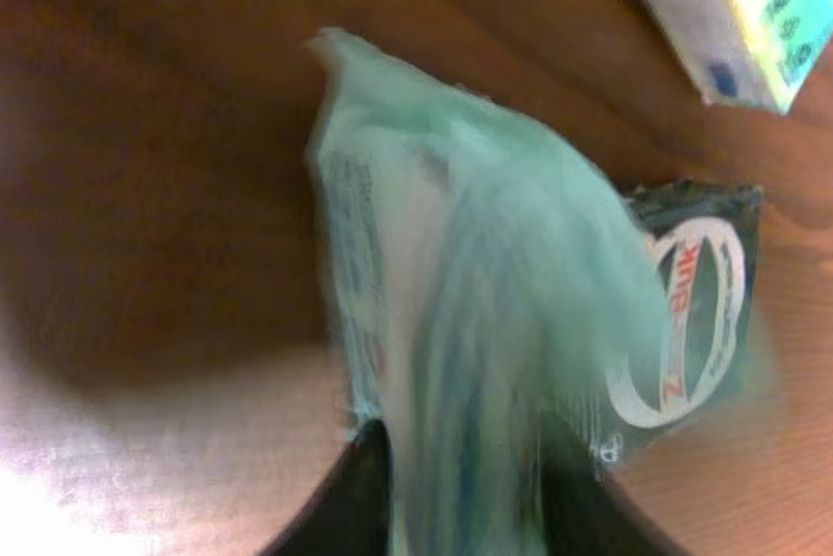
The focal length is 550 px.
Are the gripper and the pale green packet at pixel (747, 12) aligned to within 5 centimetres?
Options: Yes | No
No
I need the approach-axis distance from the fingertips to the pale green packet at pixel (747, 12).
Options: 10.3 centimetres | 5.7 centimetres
5.7 centimetres
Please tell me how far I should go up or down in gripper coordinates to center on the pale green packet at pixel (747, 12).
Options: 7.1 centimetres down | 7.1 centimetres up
7.1 centimetres up
